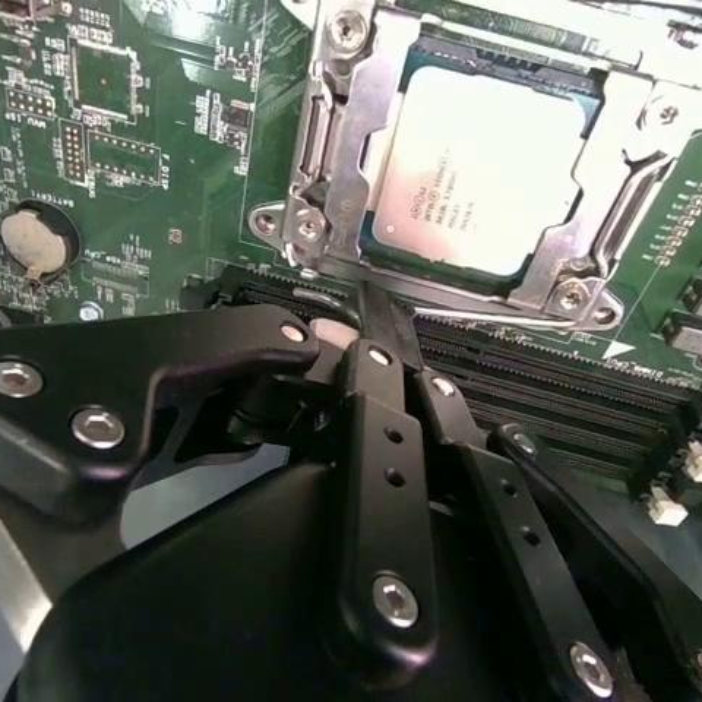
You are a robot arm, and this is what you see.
Query: In image pixel coordinates, with x growing rightward, does the cpu @ (490, 163) have a larger x value than the coin battery @ (34, 242)?
[1] yes [2] no
Result: [1] yes
Query: If the photo were rotated 90 degrees clockwise, would the coin battery @ (34, 242) appear above or below the cpu @ (490, 163)?
[1] above [2] below
Result: [1] above
